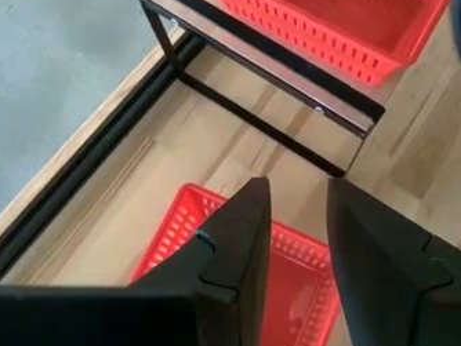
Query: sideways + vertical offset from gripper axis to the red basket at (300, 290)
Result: right by 1.9 cm / down by 21.4 cm
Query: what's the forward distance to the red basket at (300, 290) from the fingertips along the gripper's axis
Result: about 21.8 cm
